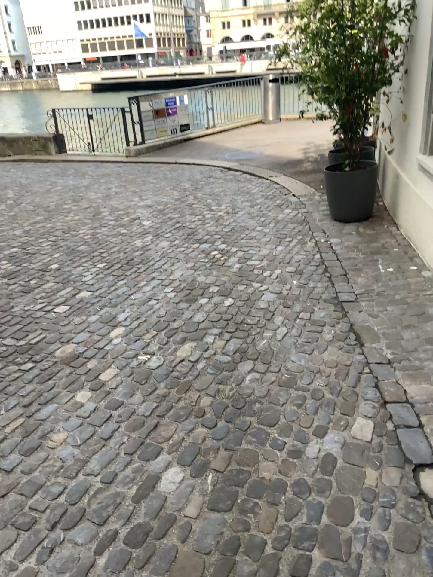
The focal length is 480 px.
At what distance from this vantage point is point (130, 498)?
1891mm

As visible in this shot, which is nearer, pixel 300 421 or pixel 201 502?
pixel 201 502

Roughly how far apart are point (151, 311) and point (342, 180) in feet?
8.34

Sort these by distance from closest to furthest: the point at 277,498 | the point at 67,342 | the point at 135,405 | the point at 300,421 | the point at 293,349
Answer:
the point at 277,498 → the point at 300,421 → the point at 135,405 → the point at 293,349 → the point at 67,342

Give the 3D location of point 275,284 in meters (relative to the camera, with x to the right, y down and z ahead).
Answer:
(0.47, 0.01, 3.77)

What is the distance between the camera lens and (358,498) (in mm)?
1828

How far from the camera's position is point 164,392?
253 centimetres

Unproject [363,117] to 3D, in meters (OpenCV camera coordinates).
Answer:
(1.42, -1.59, 4.61)

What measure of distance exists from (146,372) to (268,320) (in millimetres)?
932

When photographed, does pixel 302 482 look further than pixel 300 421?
No

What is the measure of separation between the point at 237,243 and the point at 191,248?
445 millimetres

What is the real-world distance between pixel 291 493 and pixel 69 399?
4.13 feet

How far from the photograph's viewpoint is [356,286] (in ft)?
11.9

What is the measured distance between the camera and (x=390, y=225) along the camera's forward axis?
488 centimetres

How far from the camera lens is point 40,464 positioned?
6.83ft

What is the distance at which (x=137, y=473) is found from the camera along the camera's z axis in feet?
6.59

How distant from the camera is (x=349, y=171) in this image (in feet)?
15.8

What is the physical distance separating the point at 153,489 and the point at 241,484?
35 cm

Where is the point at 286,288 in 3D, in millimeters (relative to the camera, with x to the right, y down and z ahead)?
(544, 49, 3678)

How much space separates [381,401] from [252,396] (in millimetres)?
634

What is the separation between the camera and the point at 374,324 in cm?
306

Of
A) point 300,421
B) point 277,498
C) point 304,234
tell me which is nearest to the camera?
point 277,498

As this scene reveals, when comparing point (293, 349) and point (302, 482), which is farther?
point (293, 349)
